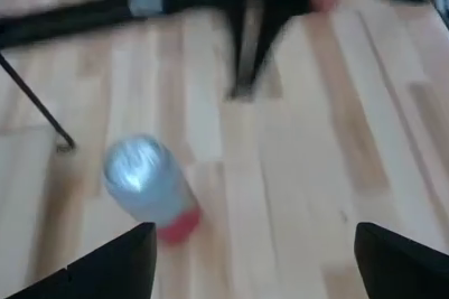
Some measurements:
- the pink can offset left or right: left by 7.5 cm
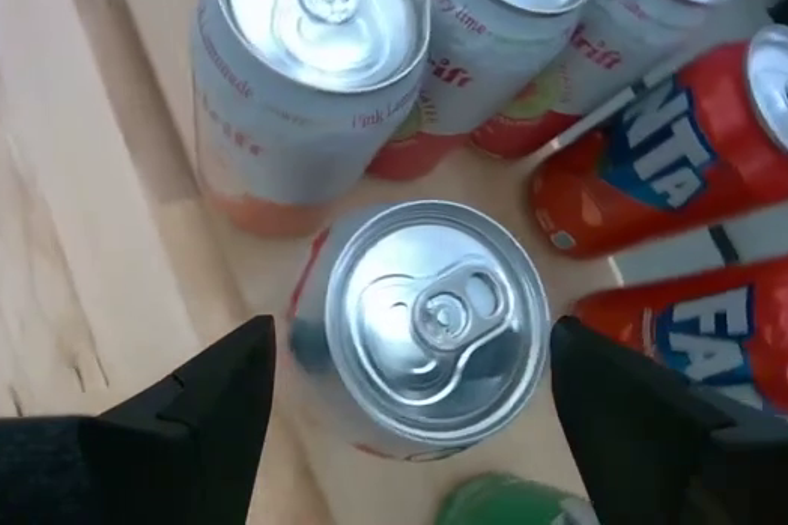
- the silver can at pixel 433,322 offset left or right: right by 0.4 cm
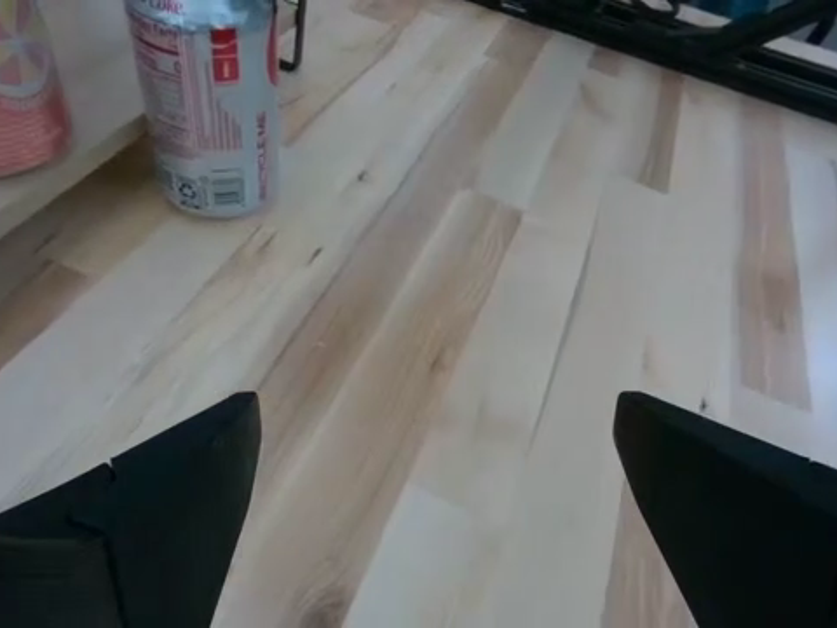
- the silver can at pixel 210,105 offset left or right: left by 9.3 cm
